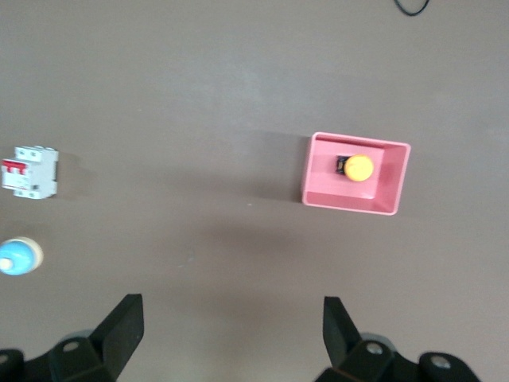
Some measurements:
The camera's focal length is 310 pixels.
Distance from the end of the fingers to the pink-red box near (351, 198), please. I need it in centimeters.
about 40.1 centimeters
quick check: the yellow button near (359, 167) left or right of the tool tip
right
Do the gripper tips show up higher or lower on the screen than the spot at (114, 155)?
lower
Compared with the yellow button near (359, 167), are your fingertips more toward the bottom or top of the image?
bottom
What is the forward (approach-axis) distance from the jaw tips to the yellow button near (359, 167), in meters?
about 0.293 meters
